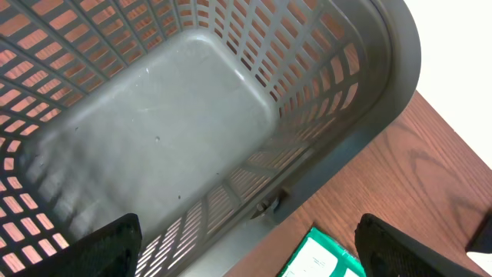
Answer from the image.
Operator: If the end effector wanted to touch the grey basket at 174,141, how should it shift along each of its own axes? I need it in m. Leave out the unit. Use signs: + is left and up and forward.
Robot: (0.118, -0.111, 0.292)
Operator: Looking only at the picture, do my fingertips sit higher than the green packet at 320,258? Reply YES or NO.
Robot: YES
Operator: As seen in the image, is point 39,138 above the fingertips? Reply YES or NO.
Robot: YES
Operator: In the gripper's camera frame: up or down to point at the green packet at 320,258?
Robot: down
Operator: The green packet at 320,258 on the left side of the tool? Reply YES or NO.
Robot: NO
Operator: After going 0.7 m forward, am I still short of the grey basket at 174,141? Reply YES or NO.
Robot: NO
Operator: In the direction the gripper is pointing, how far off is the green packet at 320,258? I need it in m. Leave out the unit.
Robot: 0.209
